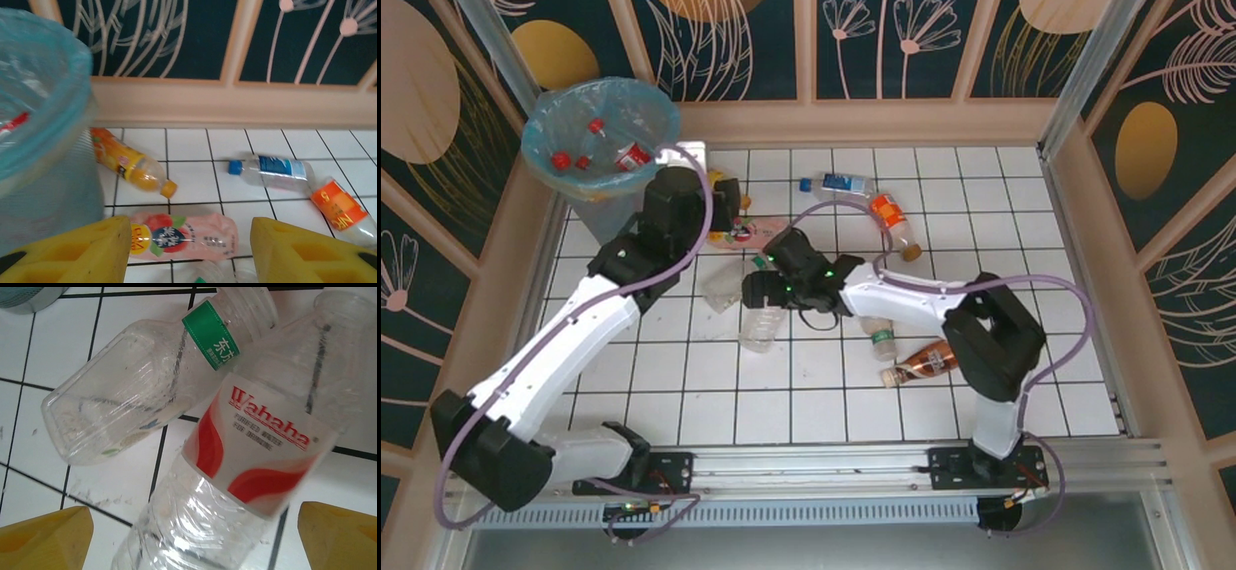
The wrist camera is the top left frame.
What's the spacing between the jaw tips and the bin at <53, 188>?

0.17 m

